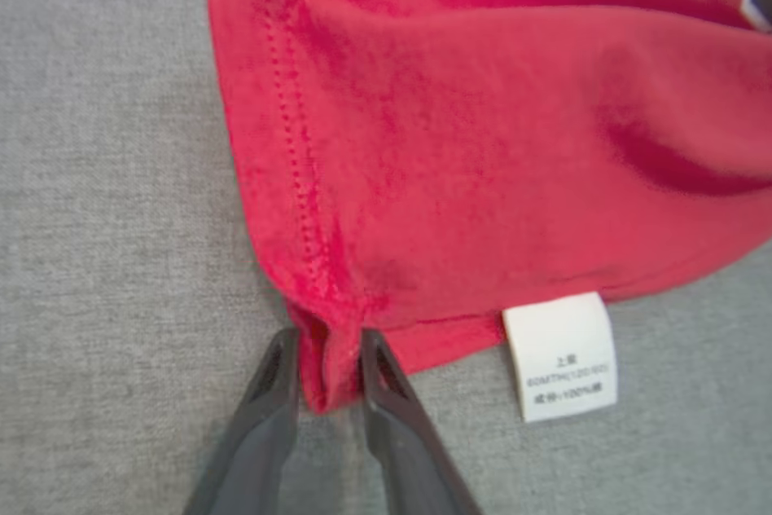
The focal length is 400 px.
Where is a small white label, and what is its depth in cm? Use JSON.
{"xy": [563, 358], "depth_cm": 10.3}
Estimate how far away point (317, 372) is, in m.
0.093
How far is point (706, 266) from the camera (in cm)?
12.2
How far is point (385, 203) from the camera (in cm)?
9.8
